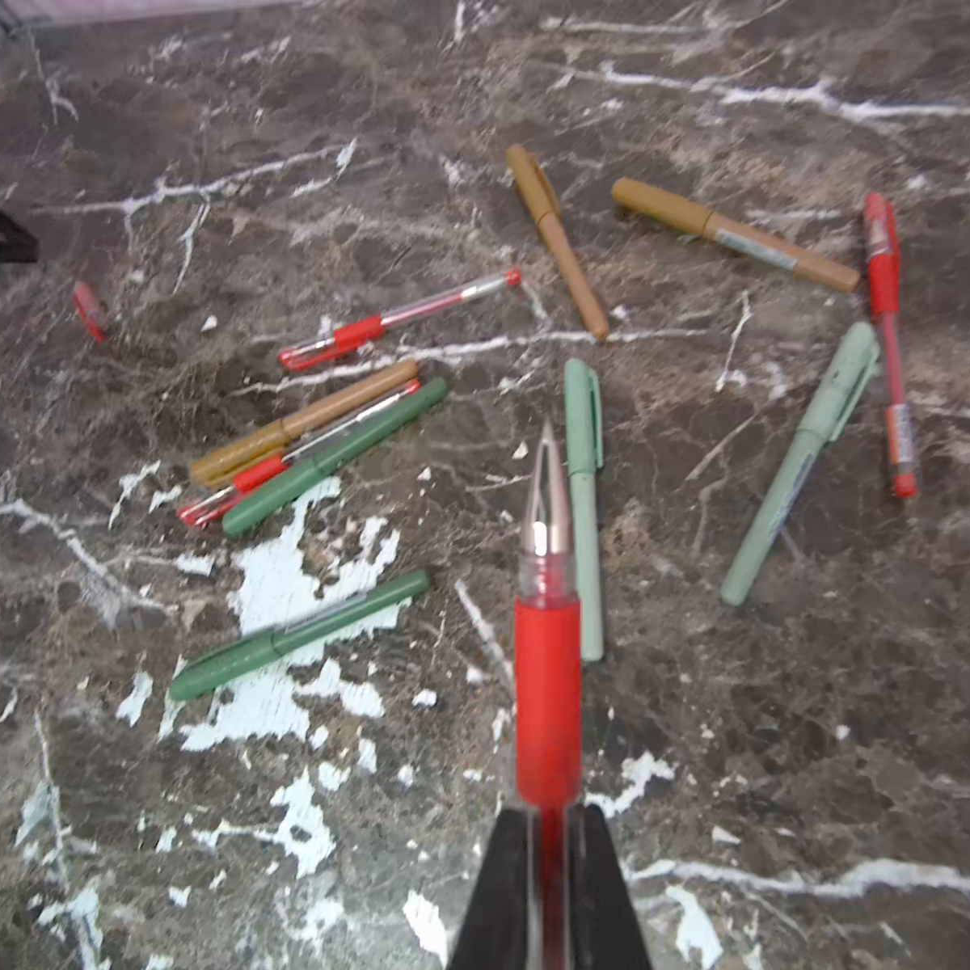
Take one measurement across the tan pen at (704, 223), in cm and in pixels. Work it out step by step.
True size ≈ 13.7 cm
Endpoints: (613, 185), (856, 286)
Apparent size = √((856 − 613)² + (286 − 185)²) = 263 px
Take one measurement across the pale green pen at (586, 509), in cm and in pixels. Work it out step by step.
True size ≈ 13.6 cm
Endpoints: (581, 360), (592, 661)
Apparent size = √((592 − 581)² + (661 − 360)²) = 301 px
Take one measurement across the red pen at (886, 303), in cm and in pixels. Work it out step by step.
True size ≈ 14.8 cm
Endpoints: (878, 193), (901, 497)
Apparent size = √((901 − 878)² + (497 − 193)²) = 305 px
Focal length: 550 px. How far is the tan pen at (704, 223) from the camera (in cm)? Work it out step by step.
Distance from the camera = focal length × true size ÷ apparent size = 550 × 13.7 ÷ 263 = 28.7 cm
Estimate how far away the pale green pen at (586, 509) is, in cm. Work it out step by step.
Distance from the camera = focal length × true size ÷ apparent size = 550 × 13.6 ÷ 301 = 24.9 cm
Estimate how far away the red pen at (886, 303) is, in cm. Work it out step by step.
Distance from the camera = focal length × true size ÷ apparent size = 550 × 14.8 ÷ 305 = 26.7 cm
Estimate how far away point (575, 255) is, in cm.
31.2
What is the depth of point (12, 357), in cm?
38.0
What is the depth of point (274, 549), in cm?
29.2
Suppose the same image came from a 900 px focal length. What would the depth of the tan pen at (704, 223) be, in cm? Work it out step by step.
Distance from the camera = focal length × true size ÷ apparent size = 900 × 13.7 ÷ 263 = 46.9 cm
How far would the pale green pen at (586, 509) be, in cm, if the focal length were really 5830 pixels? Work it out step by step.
Distance from the camera = focal length × true size ÷ apparent size = 5830 × 13.6 ÷ 301 = 263.4 cm
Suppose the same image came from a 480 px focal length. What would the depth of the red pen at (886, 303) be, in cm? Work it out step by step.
Distance from the camera = focal length × true size ÷ apparent size = 480 × 14.8 ÷ 305 = 23.3 cm
